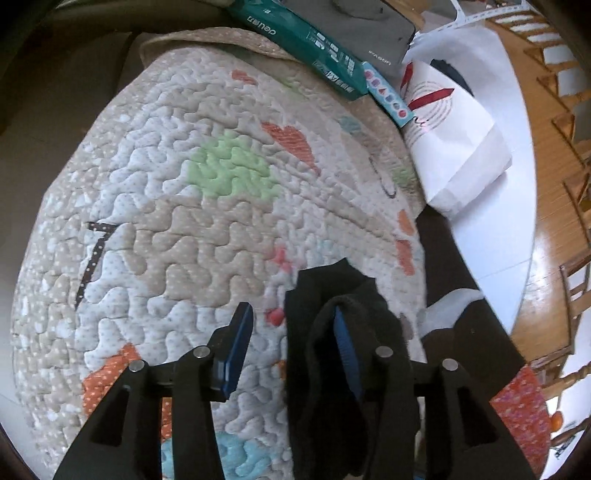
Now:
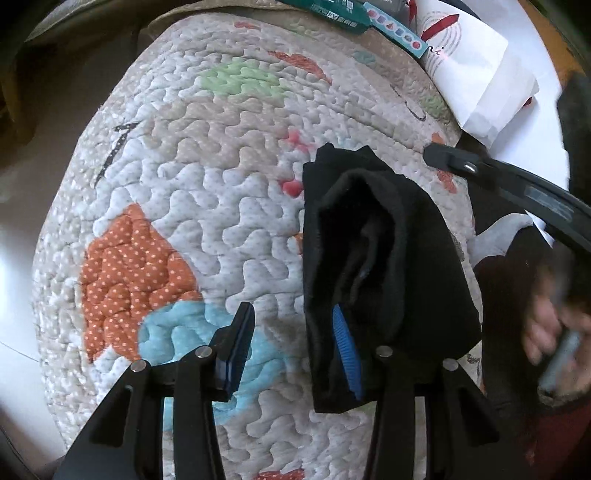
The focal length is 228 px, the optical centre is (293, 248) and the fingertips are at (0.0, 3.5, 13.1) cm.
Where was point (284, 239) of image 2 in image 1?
[269, 368]
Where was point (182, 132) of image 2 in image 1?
[169, 254]
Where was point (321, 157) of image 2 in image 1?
[303, 279]
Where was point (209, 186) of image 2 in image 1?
[203, 328]
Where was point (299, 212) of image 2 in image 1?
[281, 341]
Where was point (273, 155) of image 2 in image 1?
[261, 283]
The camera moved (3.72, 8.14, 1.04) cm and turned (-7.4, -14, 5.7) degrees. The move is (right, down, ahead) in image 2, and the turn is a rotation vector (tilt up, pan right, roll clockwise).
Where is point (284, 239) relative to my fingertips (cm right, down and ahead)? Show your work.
In image 1: (269, 368)
Lens distortion: too large to triangulate
Estimated depth: about 16.3 cm
Right of the camera = (x - centre x) * depth / focal length = (284 - 293) * 16.3 / 228 = -0.6 cm
Down from the camera = (y - centre y) * depth / focal length = (239 - 248) * 16.3 / 228 = -0.6 cm
Offset = (right, down, depth) - fingertips = (-0.6, -0.6, 16.3) - (0.0, 3.5, 13.1) = (-0.6, -4.1, 3.2) cm
Would the fingertips close on that exact spot? no
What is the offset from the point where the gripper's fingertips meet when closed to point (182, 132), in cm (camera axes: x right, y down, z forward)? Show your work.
In image 1: (169, 254)
Lens distortion: too large to triangulate
Estimated depth: about 14.4 cm
Right of the camera: about -8.6 cm
Down from the camera: about -9.0 cm
Offset = (right, down, depth) - fingertips = (-8.6, -9.0, 14.4) - (0.0, 3.5, 13.1) = (-8.6, -12.5, 1.3) cm
Would the fingertips close on that exact spot? no
